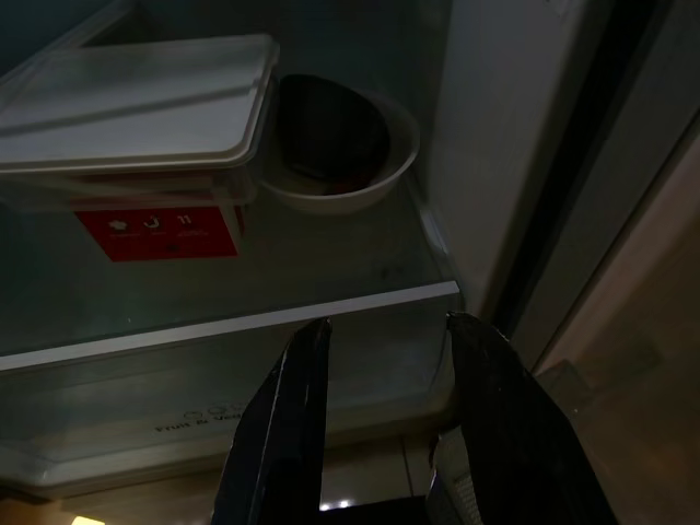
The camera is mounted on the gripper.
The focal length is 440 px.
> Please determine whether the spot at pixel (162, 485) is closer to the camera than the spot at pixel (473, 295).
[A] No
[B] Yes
A
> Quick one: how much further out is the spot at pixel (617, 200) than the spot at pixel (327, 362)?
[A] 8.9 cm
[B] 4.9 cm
A
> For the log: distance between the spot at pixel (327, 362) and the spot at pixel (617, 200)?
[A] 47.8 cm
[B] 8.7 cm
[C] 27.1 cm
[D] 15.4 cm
D
